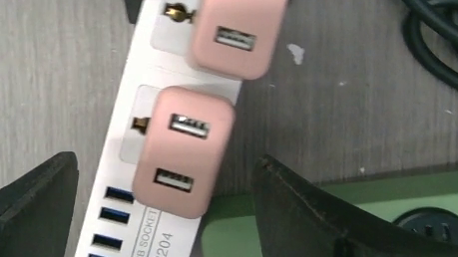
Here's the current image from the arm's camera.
[request] If this image loads line by line from the bottom up, which of the white power strip or the plug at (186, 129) appears on screen first?
[reply] the white power strip
[request] If a banner gradually covered the image from the bottom up, which of the plug or the white power strip would be hidden first?
[reply] the white power strip
[request] Would swinging the camera left bring the white power strip closer to the middle of the image?
[reply] yes
[request] If someone looks at this photo as it is, which side, left or right, should they search for the white power strip?
[reply] left
